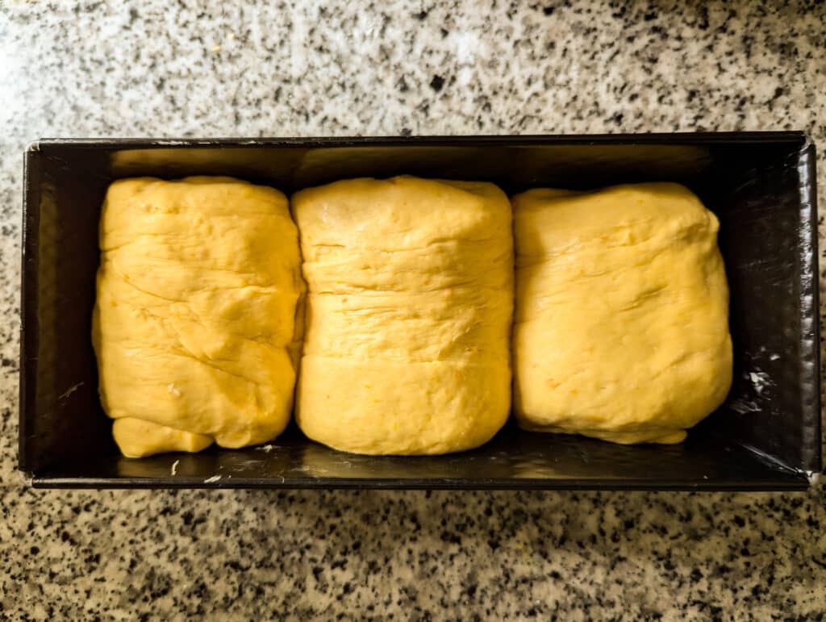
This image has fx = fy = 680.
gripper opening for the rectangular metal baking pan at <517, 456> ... 12 centimetres
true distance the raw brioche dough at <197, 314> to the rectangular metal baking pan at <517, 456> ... 12 centimetres
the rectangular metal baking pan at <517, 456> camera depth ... 24 centimetres
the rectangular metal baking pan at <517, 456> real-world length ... 27 centimetres
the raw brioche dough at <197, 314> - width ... 7 centimetres
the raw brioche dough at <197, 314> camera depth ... 23 centimetres
